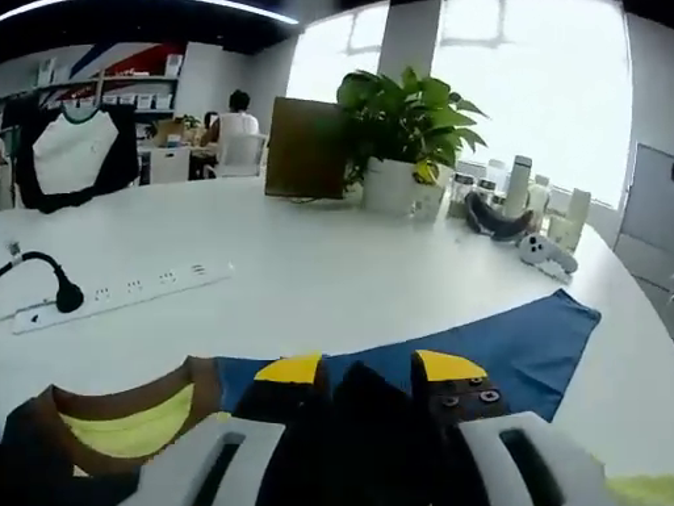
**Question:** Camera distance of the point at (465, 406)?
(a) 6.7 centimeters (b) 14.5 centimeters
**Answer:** (a)

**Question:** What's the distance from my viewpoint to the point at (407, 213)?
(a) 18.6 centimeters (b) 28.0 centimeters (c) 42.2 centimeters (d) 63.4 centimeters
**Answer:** (d)

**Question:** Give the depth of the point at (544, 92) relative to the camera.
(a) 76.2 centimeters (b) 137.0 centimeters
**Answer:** (b)

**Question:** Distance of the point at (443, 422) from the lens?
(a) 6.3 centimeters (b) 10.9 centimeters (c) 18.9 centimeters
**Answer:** (a)

